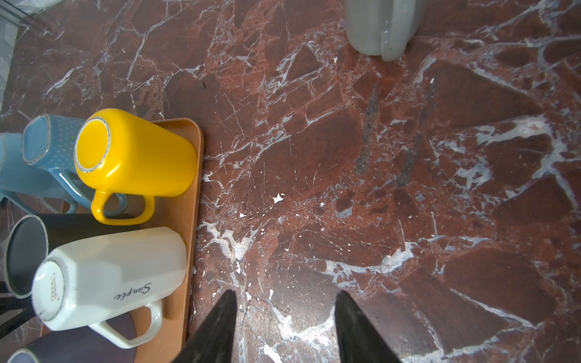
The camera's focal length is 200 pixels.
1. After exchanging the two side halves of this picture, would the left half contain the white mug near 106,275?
no
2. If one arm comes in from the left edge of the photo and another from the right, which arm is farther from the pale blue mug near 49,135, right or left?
right
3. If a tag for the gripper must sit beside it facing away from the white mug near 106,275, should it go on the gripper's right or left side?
right
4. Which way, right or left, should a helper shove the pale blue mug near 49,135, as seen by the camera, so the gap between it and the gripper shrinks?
right
